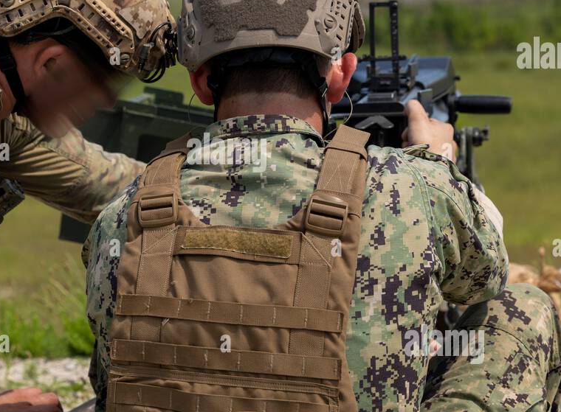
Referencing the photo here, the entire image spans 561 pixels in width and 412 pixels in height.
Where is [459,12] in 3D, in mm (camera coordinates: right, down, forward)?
(9314, -10121, 53266)

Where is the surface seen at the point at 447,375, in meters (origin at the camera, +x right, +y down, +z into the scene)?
(0.53, 0.54, 3.28)

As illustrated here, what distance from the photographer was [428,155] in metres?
2.89

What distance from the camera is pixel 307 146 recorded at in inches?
107

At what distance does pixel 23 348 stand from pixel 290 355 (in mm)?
3864

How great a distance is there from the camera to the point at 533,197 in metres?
18.9

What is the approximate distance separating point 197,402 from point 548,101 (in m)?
30.5

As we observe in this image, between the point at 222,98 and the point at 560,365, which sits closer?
the point at 222,98

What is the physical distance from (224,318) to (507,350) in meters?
1.19

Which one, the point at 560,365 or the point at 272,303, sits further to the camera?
the point at 560,365

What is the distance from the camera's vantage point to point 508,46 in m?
44.9

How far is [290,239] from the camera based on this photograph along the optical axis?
2.50 m

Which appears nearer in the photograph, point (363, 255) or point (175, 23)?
point (363, 255)

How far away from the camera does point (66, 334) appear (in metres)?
6.01

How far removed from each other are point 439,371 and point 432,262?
0.79 metres

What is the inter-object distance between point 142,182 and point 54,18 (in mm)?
893

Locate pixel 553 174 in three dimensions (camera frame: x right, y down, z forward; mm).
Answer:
(5526, -647, 20908)

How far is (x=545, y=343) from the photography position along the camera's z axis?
3.40m

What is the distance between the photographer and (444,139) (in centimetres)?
340

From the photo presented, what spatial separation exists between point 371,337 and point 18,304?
5.17m

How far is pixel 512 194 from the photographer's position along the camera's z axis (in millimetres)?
18908
